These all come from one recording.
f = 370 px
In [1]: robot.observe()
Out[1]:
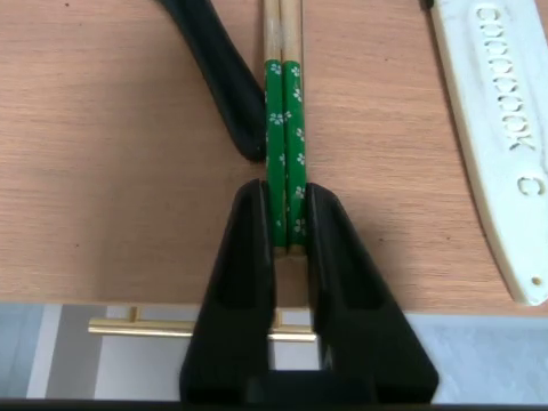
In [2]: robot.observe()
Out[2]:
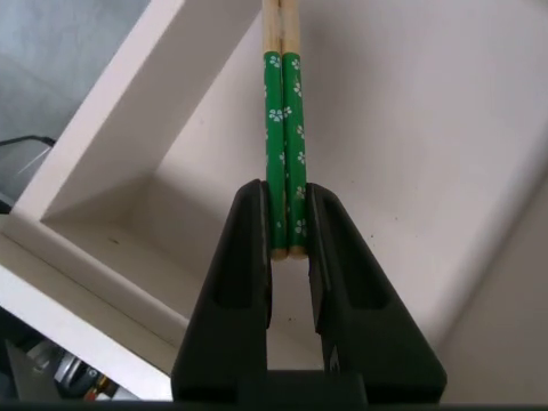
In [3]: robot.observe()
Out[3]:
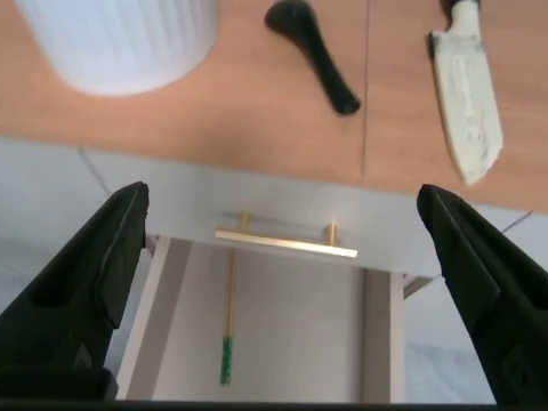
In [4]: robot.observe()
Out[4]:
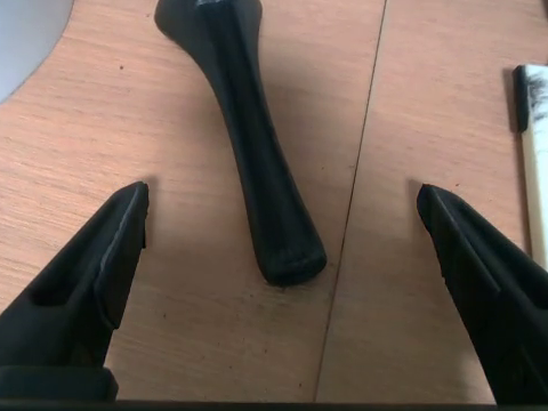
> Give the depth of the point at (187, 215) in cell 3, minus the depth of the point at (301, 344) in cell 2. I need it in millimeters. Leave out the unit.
89
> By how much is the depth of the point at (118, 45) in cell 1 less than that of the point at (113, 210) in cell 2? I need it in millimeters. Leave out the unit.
157
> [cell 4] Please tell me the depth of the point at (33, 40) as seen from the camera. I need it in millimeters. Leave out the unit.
145
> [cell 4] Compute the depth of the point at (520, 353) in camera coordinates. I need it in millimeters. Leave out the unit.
77
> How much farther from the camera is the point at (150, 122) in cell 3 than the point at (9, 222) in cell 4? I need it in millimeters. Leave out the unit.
175
